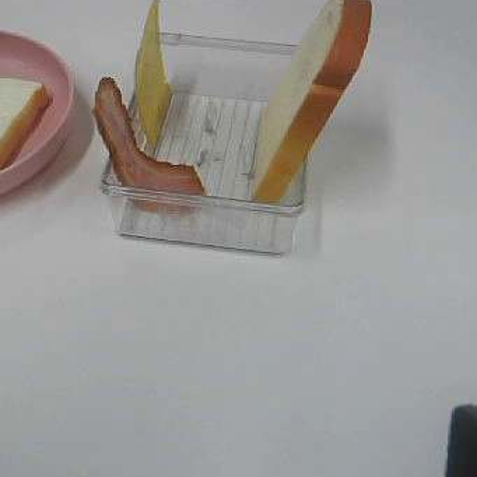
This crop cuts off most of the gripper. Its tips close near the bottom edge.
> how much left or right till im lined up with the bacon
Left 0.03 metres
